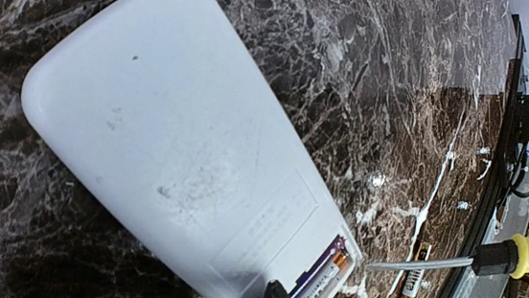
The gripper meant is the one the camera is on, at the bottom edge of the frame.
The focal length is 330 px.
The yellow screwdriver sits 10 centimetres from the gripper's fingertips.
The battery at column 415, row 284 sits 15 centimetres from the gripper's fingertips.
